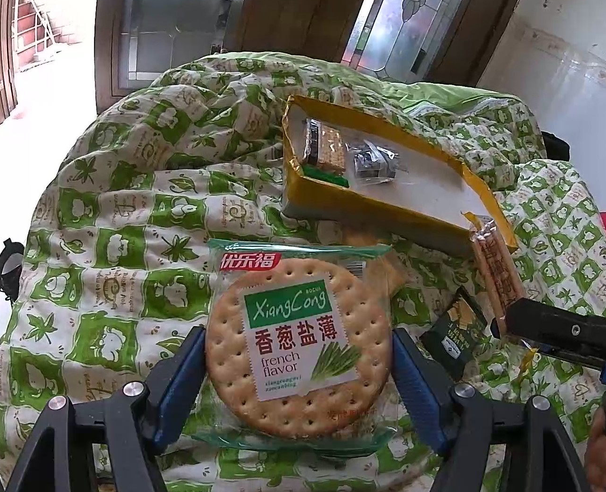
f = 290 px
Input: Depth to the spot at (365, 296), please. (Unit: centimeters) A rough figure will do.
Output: approximately 11 cm
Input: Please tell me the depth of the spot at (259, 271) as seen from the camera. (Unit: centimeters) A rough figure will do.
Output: approximately 11 cm
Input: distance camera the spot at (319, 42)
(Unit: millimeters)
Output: approximately 884 mm
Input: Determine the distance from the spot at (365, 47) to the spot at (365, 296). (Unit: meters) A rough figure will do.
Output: approximately 1.15 m
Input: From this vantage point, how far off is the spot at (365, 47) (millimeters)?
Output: approximately 910 mm
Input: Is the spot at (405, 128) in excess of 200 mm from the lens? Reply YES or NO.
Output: YES
